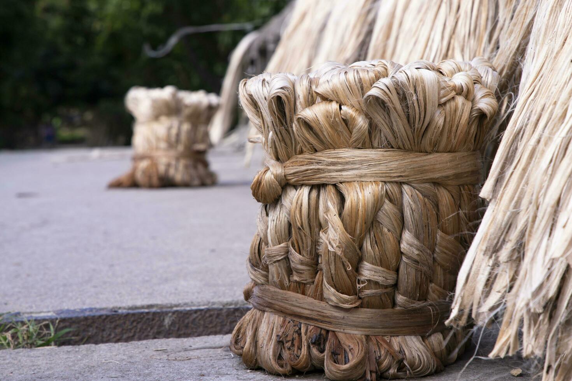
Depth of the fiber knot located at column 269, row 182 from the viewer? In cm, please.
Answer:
123.7 cm
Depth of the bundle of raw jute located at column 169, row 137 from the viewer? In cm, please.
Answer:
335.9 cm
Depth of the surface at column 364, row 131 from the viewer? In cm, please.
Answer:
120.1 cm
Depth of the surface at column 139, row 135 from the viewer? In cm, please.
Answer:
343.3 cm
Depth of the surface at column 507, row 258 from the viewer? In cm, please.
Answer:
108.6 cm
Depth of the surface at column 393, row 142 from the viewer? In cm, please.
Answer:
120.9 cm
